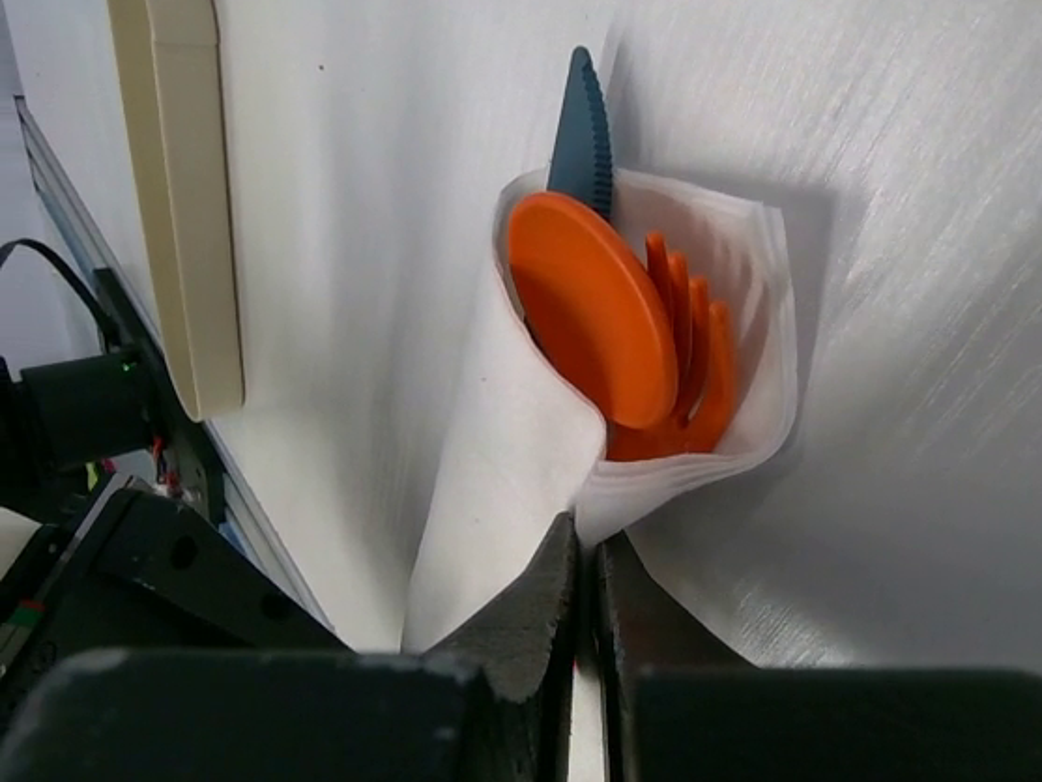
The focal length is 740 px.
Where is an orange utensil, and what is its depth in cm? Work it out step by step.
Pixel: (595, 317)
Endpoints: (519, 204), (666, 414)
Apparent size = sqrt((666 - 519)^2 + (414 - 204)^2) = 256 px
Physical size: about 4.2 cm
Depth = focal length * physical size / apparent size = 740 * 4.2 / 256 = 12.1 cm
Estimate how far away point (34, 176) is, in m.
0.61
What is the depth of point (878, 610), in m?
0.11
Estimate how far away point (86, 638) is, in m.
0.17
